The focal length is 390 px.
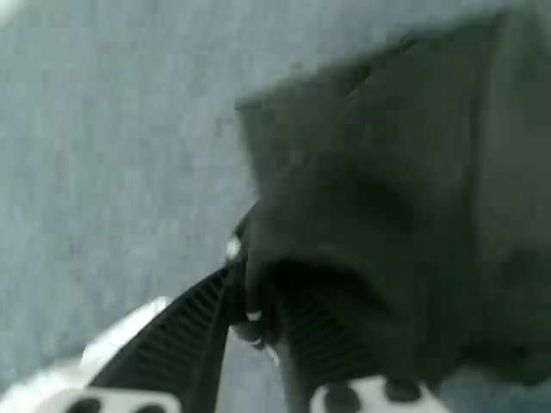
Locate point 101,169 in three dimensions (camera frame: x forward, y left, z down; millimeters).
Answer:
(269, 119, -26)

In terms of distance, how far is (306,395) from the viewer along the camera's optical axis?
7.7 cm

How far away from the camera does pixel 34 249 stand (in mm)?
274

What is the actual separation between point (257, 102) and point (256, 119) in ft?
0.035

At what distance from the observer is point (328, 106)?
22.6 centimetres

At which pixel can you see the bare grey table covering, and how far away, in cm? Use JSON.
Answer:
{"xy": [103, 137], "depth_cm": 27.4}

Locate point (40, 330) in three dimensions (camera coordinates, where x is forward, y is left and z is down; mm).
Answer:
(261, 157, 83)

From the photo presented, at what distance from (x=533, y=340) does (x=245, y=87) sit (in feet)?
0.654

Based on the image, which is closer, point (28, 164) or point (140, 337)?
point (140, 337)

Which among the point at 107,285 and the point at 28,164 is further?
the point at 28,164

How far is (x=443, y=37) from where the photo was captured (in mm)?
199

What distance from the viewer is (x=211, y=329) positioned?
0.321ft

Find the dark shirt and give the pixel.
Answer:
[387,215]

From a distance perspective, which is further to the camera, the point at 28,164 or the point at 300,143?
the point at 28,164

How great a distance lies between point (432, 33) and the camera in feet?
0.705

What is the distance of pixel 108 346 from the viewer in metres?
0.231

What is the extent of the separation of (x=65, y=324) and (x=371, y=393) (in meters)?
0.241

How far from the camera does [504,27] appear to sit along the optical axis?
192mm

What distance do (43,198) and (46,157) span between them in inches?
1.23
